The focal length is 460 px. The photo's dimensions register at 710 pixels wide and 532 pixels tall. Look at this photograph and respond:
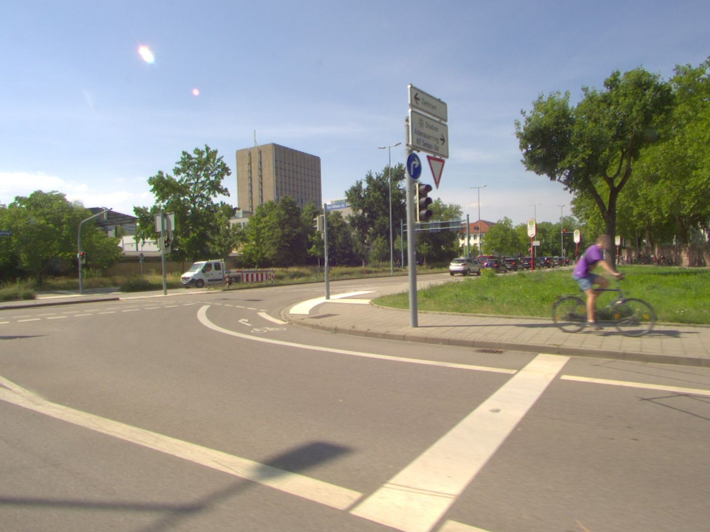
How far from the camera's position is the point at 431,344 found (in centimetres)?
901

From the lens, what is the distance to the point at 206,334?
10.7 meters

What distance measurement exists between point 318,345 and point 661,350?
6034 millimetres

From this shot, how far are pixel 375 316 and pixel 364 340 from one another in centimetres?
291

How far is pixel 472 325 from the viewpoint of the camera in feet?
34.1

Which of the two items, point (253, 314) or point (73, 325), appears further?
point (253, 314)

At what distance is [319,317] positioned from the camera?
1301cm

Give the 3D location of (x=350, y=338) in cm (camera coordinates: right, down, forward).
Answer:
(-10, 152, 991)

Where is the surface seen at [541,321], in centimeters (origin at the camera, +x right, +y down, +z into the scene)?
(439, 125, 1071)

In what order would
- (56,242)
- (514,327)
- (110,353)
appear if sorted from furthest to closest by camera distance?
(56,242)
(514,327)
(110,353)

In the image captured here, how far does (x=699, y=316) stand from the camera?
32.3ft

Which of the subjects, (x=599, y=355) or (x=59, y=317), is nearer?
(x=599, y=355)

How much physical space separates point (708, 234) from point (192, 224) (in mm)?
67595

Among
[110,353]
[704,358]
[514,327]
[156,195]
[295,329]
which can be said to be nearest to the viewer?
[704,358]

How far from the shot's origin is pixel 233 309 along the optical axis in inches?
611

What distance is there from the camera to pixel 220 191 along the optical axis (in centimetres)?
5350

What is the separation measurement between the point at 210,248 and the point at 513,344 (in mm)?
44976

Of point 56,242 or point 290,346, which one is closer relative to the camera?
point 290,346

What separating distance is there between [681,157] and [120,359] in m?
42.4

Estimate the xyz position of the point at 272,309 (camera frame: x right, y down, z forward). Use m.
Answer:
(-2.83, 1.42, 15.66)

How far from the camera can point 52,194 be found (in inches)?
1564

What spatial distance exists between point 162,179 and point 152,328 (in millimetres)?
42335

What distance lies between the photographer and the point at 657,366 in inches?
271
